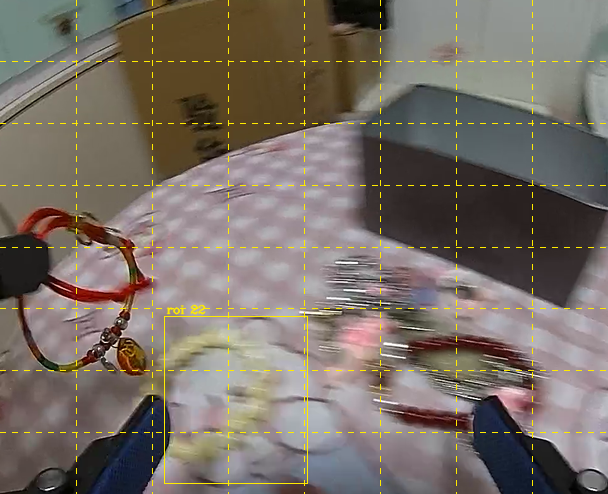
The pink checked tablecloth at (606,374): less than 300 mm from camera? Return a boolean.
true
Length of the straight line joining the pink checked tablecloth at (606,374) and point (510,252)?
Approximately 82 mm.
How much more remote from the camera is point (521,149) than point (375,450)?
by 89 mm
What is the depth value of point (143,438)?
Estimated at 89 mm.
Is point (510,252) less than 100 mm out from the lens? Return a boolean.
false
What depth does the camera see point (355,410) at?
Somewhere near 154 mm.
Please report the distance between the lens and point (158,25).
I'd estimate 727 mm.
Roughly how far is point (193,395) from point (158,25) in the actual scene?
roughly 842 mm
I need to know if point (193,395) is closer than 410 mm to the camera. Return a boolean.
true
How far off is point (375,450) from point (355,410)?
20 mm
